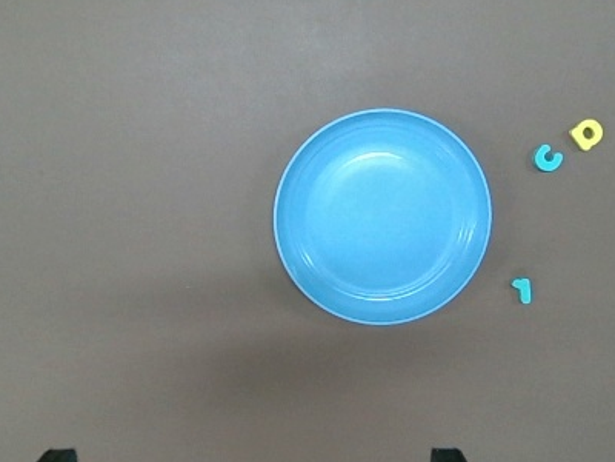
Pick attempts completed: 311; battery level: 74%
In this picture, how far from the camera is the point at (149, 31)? About 54.1cm
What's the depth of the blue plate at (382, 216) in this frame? About 56.2cm
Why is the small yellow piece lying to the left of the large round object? It is on the right, not the left.
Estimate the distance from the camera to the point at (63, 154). About 55.5cm
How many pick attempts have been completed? A total of 311 pick attempts have been completed.
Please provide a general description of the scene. A round blue item of tableware rests on a plain greyish-brown surface. Three small character-shaped pieces, one yellow and two turquoise, lie to its right. Two dark tips, probably belonging to the gripper, are visible at the bottom edge of the view.
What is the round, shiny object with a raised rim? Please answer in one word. Plate
